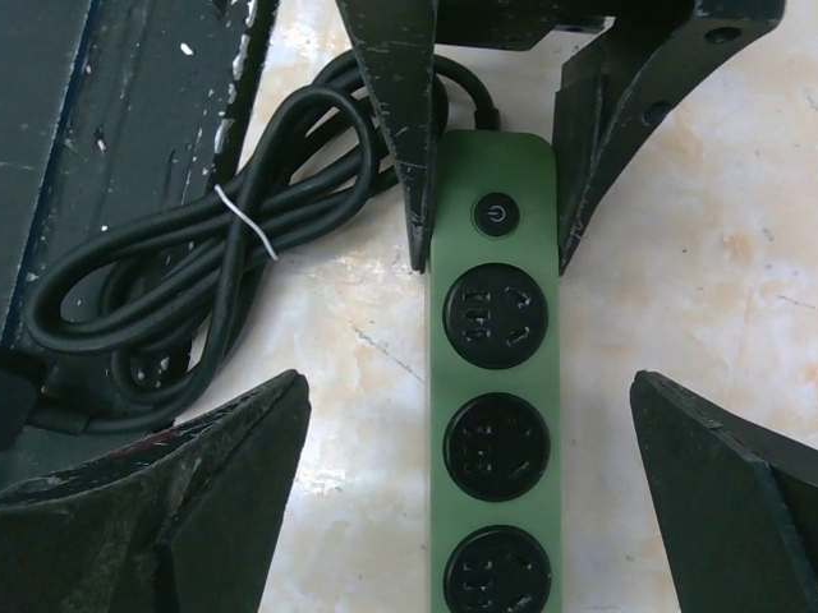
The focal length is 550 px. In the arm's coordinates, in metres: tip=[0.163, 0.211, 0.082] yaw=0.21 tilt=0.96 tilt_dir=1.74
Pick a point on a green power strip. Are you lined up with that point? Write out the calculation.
Green power strip: at (493, 258)
Going straight down, the gripper lands at: (469, 381)
Gap right in the image ~ 0.009 m
Gap up in the image ~ 0.042 m
Image right, in the arm's axes = (cos(yaw), sin(yaw)) = (cos(0.21), sin(0.21)) = (0.978, 0.208)
Image up, in the arm's axes = (-sin(yaw), cos(yaw)) = (-0.208, 0.978)
Move = gap right * image right + gap up * image up = 0.009 * (0.978, 0.208) + 0.042 * (-0.208, 0.978) = (0.000, 0.043) m
New position = tip + move = (0.163, 0.211) + (0.000, 0.043) = (0.163, 0.254) m
Distance to move = sqrt(0.000**2 + 0.043**2) = 0.043 m
Lined up (within 0.02 m)? 0.043 >= 0.02, so no
